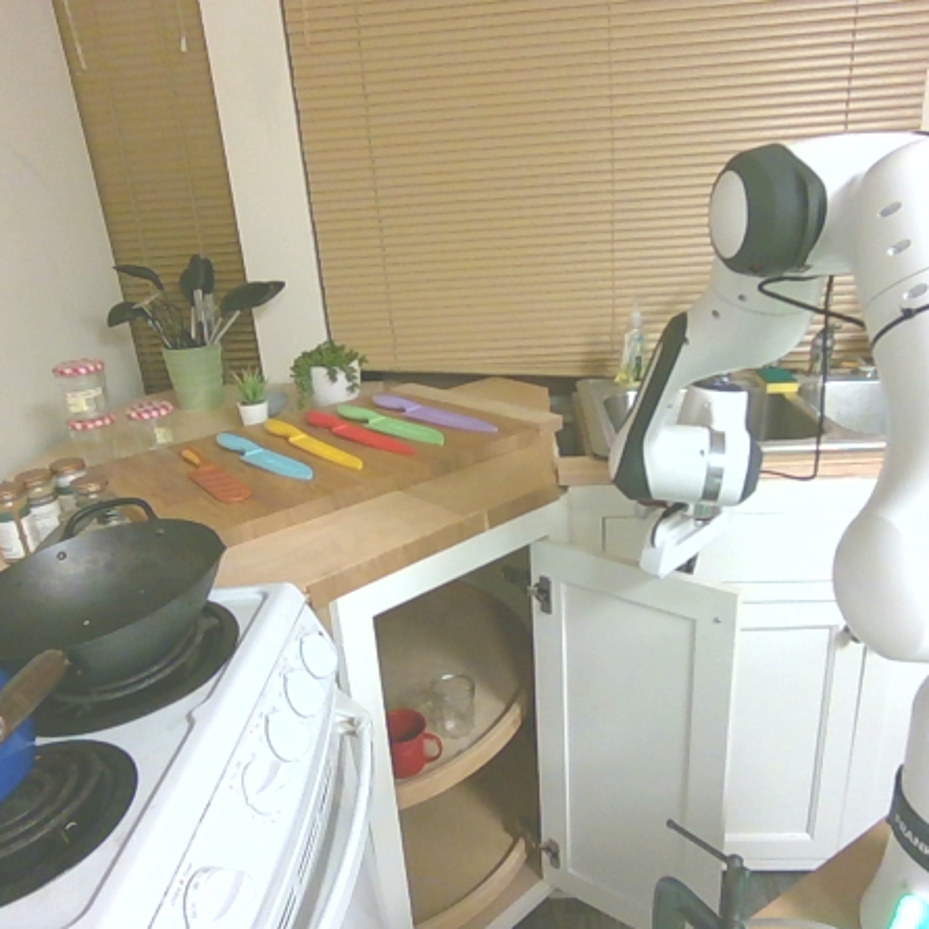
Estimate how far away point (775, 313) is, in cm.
78.8
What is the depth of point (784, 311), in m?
0.787
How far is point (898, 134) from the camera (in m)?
0.649
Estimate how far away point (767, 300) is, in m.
0.779
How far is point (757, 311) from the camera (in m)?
0.789
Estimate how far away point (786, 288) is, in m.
0.769
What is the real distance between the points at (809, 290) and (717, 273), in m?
0.086
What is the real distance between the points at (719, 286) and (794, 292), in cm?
6.9
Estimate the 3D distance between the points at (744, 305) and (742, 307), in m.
0.003
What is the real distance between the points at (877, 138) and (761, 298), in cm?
17.1
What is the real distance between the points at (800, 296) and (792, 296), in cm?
1.0
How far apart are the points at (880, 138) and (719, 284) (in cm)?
19.0
